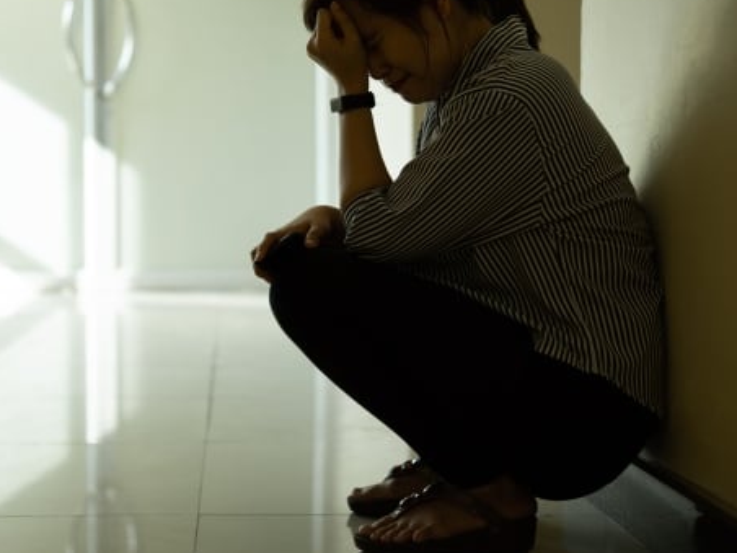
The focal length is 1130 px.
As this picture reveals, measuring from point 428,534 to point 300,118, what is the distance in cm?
388

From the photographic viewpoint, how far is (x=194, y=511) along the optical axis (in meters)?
1.54

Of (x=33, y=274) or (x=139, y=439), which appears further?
(x=33, y=274)

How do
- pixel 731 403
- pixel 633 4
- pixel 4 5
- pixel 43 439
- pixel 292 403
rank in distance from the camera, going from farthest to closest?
pixel 4 5 > pixel 292 403 > pixel 43 439 > pixel 633 4 > pixel 731 403

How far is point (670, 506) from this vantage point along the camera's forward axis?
1367 millimetres

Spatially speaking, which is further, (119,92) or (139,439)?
(119,92)

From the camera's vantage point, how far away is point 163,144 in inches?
197

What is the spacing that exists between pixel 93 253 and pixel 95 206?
8.3 inches

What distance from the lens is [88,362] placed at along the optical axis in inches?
115

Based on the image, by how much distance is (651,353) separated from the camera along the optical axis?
1.35 metres

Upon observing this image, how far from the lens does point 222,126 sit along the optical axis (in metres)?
5.03

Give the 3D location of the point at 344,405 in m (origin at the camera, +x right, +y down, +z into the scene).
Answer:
(-0.05, 0.27, 2.38)

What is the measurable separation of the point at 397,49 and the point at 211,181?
3750 millimetres

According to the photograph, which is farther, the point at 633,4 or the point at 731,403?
the point at 633,4

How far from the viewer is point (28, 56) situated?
4.87m

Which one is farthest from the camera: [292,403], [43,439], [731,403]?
[292,403]

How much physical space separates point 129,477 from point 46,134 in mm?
3485

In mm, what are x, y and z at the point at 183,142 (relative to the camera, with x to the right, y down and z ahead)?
(-827, -598, 5005)

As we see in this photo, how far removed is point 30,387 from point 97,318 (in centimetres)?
143

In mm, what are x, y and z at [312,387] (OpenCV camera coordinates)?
(-130, 255, 2602)

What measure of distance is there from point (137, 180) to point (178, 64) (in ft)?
1.79

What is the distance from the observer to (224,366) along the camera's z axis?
2899 millimetres

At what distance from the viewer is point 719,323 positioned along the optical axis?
1.23m
